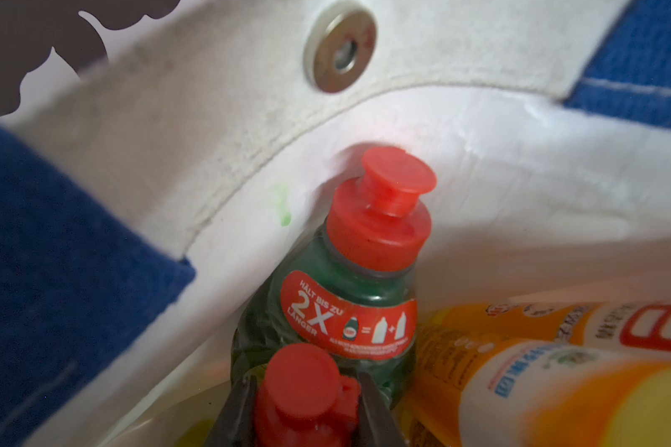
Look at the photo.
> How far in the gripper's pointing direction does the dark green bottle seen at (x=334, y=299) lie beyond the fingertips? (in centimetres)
1.2 cm.
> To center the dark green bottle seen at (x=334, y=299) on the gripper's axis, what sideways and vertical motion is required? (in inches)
Right 0.5 in, up 1.1 in.
